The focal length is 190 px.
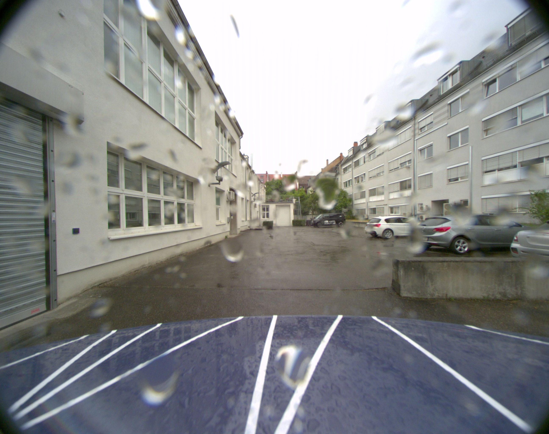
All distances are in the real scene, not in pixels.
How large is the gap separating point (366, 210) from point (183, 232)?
32155 millimetres

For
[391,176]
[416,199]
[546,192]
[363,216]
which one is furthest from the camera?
[363,216]

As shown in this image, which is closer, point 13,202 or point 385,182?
point 13,202

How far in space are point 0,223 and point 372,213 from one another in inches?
1365

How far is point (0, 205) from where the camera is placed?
8.71ft

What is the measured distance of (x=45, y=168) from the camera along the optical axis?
315cm

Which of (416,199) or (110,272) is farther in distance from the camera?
(416,199)

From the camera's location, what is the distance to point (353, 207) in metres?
38.0

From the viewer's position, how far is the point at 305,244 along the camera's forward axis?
11.2m

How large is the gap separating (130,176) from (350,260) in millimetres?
8099

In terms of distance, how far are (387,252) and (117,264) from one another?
13.3 m

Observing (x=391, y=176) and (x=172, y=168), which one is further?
(x=391, y=176)

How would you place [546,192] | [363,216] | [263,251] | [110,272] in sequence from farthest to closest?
1. [363,216]
2. [546,192]
3. [263,251]
4. [110,272]

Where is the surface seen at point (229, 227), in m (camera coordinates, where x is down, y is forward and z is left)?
(0.56, 13.23, 3.16)

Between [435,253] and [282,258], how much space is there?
6389mm

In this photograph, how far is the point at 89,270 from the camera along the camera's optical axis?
12.7 feet

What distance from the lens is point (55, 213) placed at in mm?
3320

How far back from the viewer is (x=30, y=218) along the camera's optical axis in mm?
2988

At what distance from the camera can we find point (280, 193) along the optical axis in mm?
60963

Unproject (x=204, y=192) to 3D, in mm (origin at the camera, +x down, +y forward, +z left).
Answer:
(-1301, 9265, 3435)

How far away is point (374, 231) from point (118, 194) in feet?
42.3

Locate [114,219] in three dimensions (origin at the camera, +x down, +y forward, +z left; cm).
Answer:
(1, 482, 403)

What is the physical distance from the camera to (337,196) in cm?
3716
